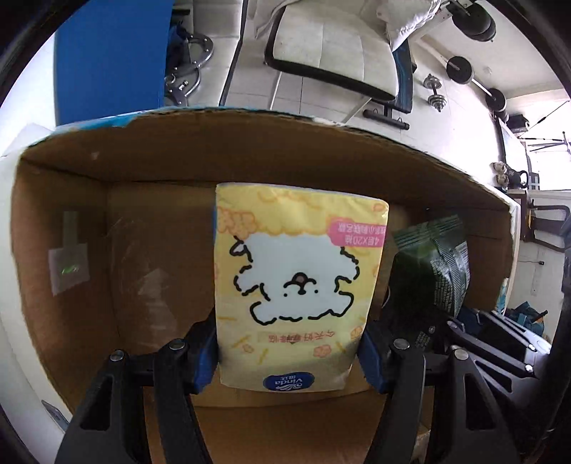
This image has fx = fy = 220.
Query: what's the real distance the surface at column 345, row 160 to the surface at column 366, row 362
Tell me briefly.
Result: Just about 93 millimeters.
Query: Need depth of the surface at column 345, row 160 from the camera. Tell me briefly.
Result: I'd say 98 millimeters.
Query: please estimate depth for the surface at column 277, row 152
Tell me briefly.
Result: 96 millimeters, roughly.
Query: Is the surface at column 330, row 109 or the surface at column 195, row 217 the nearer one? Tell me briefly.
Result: The surface at column 195, row 217 is the nearer one.
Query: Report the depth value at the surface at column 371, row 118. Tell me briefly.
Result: Around 925 millimeters.
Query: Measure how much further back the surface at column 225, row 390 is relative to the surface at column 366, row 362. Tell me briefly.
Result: 104 millimeters behind.
